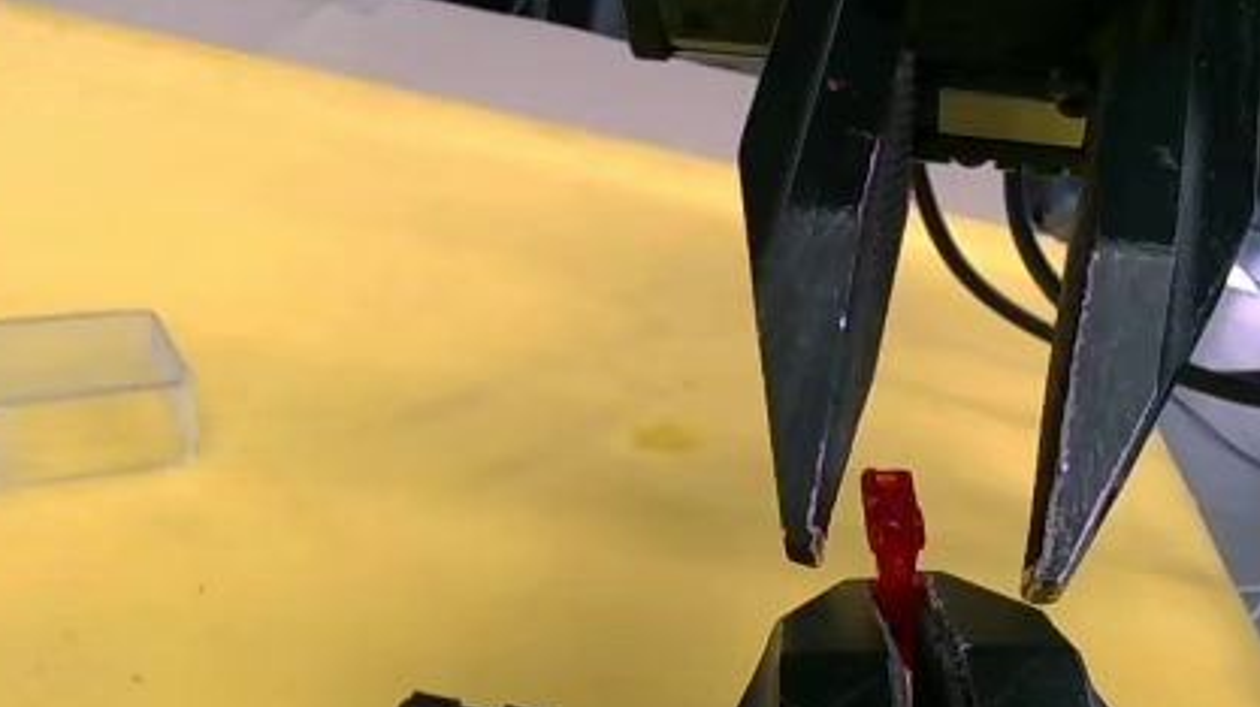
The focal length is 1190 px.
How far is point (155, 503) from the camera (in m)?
0.259
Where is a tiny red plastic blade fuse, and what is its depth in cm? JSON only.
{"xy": [895, 533], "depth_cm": 9.4}
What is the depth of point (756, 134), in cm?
11.8
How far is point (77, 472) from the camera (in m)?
0.260
